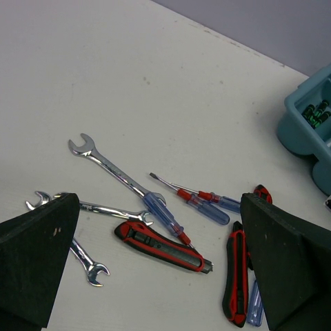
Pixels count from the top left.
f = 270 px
What is the forward (approach-axis) distance from the jaw tips to the knife at 165,248? Give it in mm. No need to be exact. Tell me briefly.
78 mm ahead.

